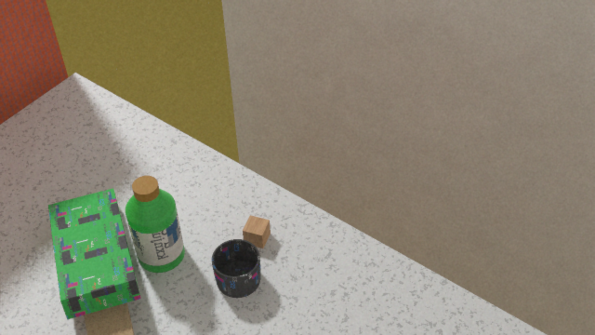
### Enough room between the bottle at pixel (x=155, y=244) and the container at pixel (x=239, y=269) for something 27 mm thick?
Yes

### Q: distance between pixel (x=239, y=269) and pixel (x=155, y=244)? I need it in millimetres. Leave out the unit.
110

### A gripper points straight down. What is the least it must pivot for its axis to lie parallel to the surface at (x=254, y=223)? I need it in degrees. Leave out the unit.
90

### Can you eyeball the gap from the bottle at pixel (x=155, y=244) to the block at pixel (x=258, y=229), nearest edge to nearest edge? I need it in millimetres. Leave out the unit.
75

